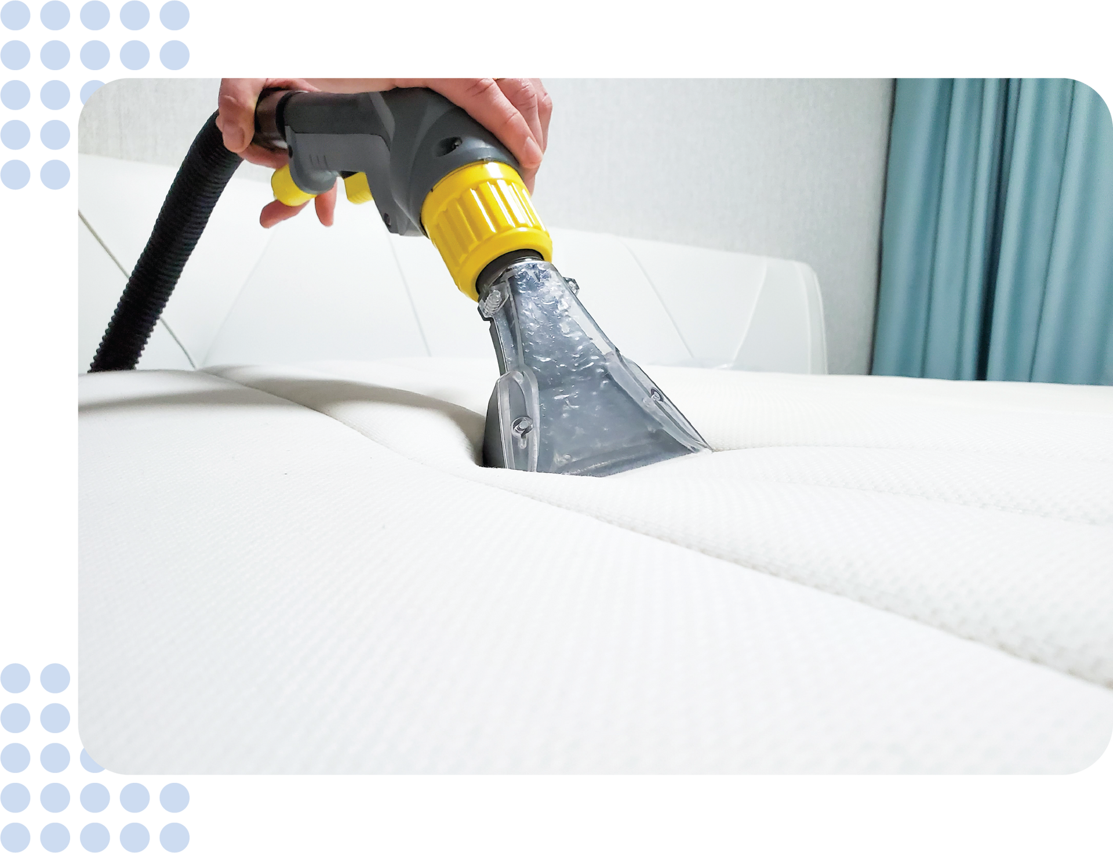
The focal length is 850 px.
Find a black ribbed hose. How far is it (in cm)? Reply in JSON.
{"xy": [167, 249], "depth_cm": 82.9}
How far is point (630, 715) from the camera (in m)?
0.26
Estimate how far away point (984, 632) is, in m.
0.28
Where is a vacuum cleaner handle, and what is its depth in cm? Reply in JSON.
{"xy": [407, 173], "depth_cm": 61.1}
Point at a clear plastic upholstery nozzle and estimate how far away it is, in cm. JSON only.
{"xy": [568, 385], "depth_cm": 52.8}
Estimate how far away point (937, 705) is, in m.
0.25
